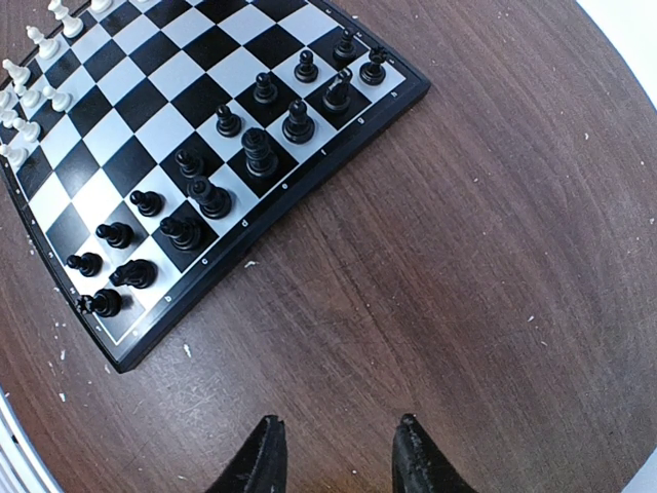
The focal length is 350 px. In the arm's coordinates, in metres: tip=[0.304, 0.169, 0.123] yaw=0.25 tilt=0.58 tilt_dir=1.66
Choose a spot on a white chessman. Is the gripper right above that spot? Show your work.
White chessman: at (74, 25)
Spot straight below the gripper: (320, 364)
Offset right in the image ~ -0.208 m
Offset up in the image ~ 0.257 m
Image right, in the arm's axes = (cos(yaw), sin(yaw)) = (cos(0.25), sin(0.25)) = (0.969, 0.247)
Image up, in the arm's axes = (-sin(yaw), cos(yaw)) = (-0.247, 0.969)
Move = offset right * image right + offset up * image up = -0.208 * (0.969, 0.247) + 0.257 * (-0.247, 0.969) = (-0.265, 0.198) m
Target = tip + move = (0.304, 0.169) + (-0.265, 0.198) = (0.039, 0.367) m
Length of the move = sqrt((-0.265)**2 + 0.198**2) = 0.331 m
Lined up (within 0.02 m)? 0.331 >= 0.02, so no
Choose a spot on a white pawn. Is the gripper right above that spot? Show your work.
White pawn: at (60, 100)
Spot straight below the gripper: (320, 364)
Offset right in the image ~ -0.195 m
Offset up in the image ~ 0.181 m
Image right, in the arm's axes = (cos(yaw), sin(yaw)) = (cos(0.25), sin(0.25)) = (0.969, 0.247)
Image up, in the arm's axes = (-sin(yaw), cos(yaw)) = (-0.247, 0.969)
Move = offset right * image right + offset up * image up = -0.195 * (0.969, 0.247) + 0.181 * (-0.247, 0.969) = (-0.234, 0.127) m
Target = tip + move = (0.304, 0.169) + (-0.234, 0.127) = (0.070, 0.296) m
Length of the move = sqrt((-0.234)**2 + 0.127**2) = 0.266 m
Lined up (within 0.02 m)? 0.266 >= 0.02, so no
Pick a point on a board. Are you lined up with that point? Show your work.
Board: at (149, 69)
Spot straight below the gripper: (320, 364)
Offset right in the image ~ -0.121 m
Offset up in the image ~ 0.197 m
Image right, in the arm's axes = (cos(yaw), sin(yaw)) = (cos(0.25), sin(0.25)) = (0.969, 0.247)
Image up, in the arm's axes = (-sin(yaw), cos(yaw)) = (-0.247, 0.969)
Move = offset right * image right + offset up * image up = -0.121 * (0.969, 0.247) + 0.197 * (-0.247, 0.969) = (-0.166, 0.161) m
Target = tip + move = (0.304, 0.169) + (-0.166, 0.161) = (0.138, 0.330) m
Length of the move = sqrt((-0.166)**2 + 0.161**2) = 0.231 m
Lined up (within 0.02 m)? 0.231 >= 0.02, so no
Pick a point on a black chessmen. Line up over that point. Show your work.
Black chessmen: at (298, 125)
Spot straight below the gripper: (320, 364)
Offset right in the image ~ -0.012 m
Offset up in the image ~ 0.138 m
Image right, in the arm's axes = (cos(yaw), sin(yaw)) = (cos(0.25), sin(0.25)) = (0.969, 0.247)
Image up, in the arm's axes = (-sin(yaw), cos(yaw)) = (-0.247, 0.969)
Move = offset right * image right + offset up * image up = -0.012 * (0.969, 0.247) + 0.138 * (-0.247, 0.969) = (-0.046, 0.131) m
Target = tip + move = (0.304, 0.169) + (-0.046, 0.131) = (0.258, 0.300) m
Length of the move = sqrt((-0.046)**2 + 0.131**2) = 0.139 m
Lined up to begin with (within 0.02 m)? 0.139 >= 0.02, so no
